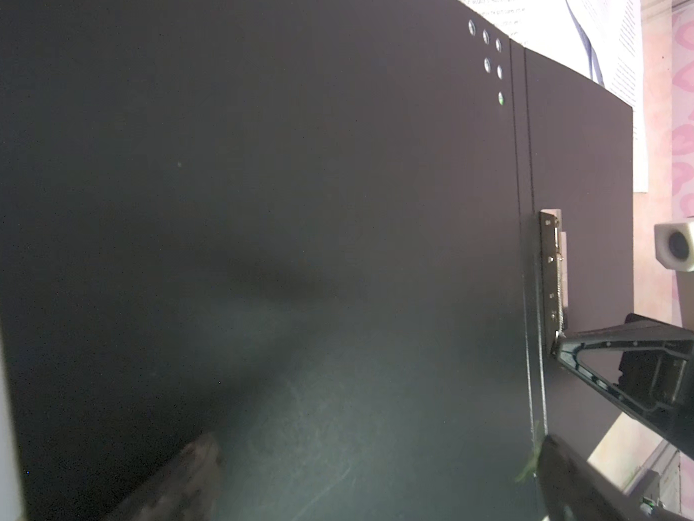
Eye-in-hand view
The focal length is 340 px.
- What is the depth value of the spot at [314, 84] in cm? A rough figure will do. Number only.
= 12
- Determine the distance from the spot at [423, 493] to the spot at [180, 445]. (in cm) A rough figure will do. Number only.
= 11
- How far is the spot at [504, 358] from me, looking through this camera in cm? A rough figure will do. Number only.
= 20
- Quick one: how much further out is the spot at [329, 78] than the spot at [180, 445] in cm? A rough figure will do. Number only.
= 3
